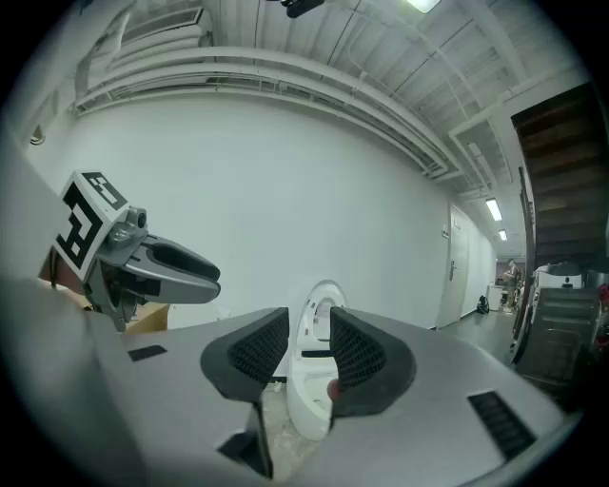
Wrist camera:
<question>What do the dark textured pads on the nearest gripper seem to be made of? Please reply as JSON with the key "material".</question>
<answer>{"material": "rubber or soft plastic"}</answer>
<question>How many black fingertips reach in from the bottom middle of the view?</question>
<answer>Two</answer>
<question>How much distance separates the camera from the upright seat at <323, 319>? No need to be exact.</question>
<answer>Approx. 991mm</answer>
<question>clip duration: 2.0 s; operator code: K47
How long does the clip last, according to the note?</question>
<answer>The clip lasts 2.0 seconds.</answer>
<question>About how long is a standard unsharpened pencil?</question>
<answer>A standard new pencil is about 19 centimetres long.</answer>
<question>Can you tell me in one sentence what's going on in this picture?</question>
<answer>A wide fisheye view shows a gripper reaching toward a white, ring-topped object near a plain white wall, with another gripper at the left and a corridor at the right.</answer>
